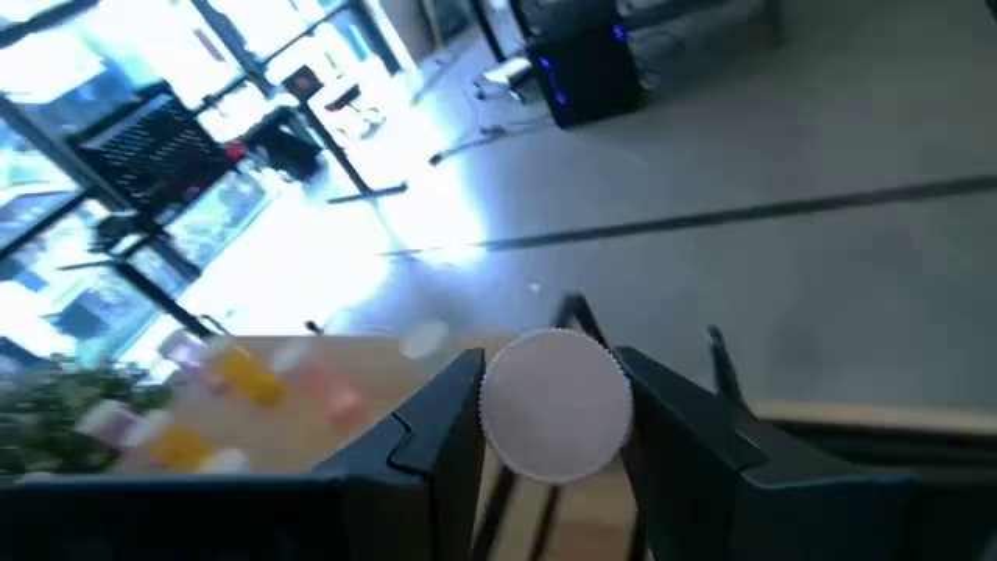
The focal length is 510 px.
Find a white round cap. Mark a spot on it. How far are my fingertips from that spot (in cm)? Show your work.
Where the fingertips would meet: pixel (558, 368), depth ≈ 10.9 cm
White round cap: pixel (555, 384), depth ≈ 8.7 cm
Forward = object depth − fingertip depth = 8.7 − 10.9 = -2.2 cm
Right of the fingertips ≈ -0.3 cm
Down from the fingertips ≈ -0.1 cm
Total distance = √(forward² + right² + down²) = √((-2.2)² + (-0.3)² + (-0.1)²) = 2.2 cm
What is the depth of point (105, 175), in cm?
190.7
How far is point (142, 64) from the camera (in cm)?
295.7
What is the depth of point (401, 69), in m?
4.285
